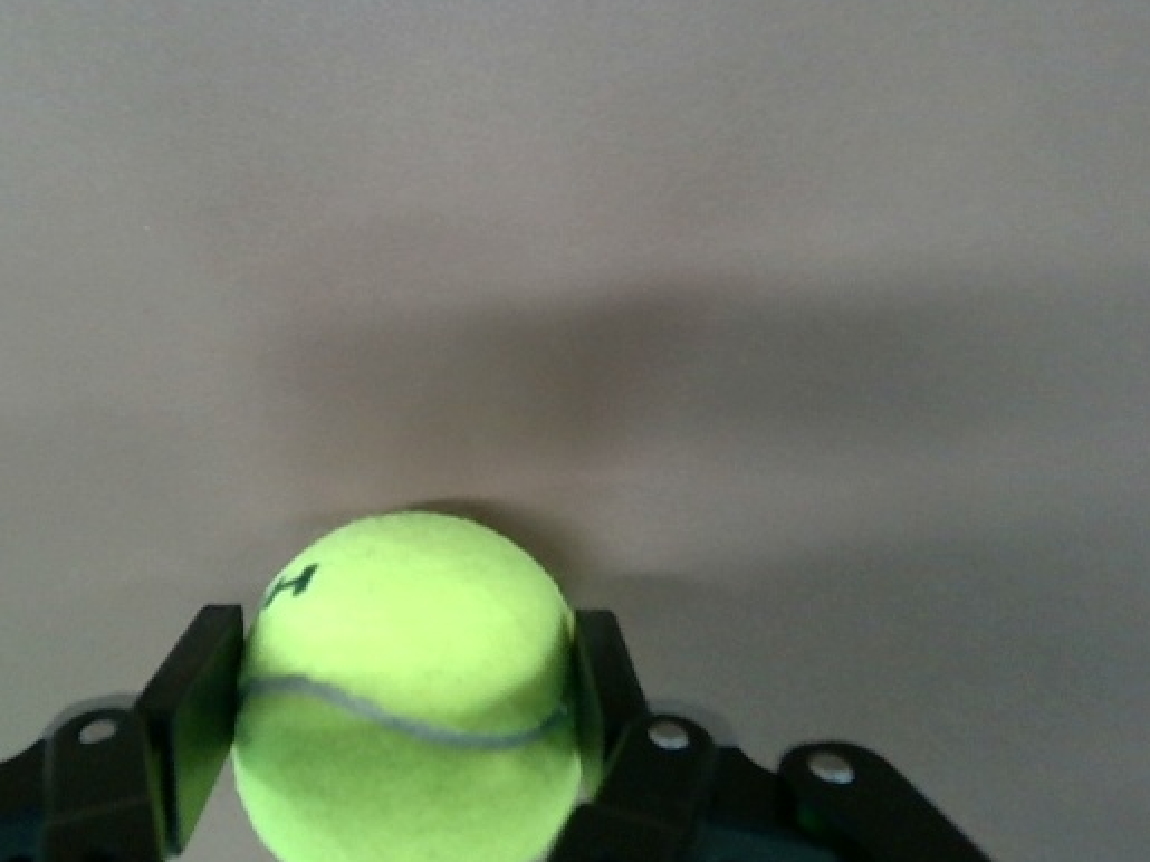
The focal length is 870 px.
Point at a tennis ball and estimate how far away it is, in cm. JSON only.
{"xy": [403, 722], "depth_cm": 12.9}
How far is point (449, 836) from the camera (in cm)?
12.8
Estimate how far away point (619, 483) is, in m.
0.171
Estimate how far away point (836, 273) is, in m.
0.154
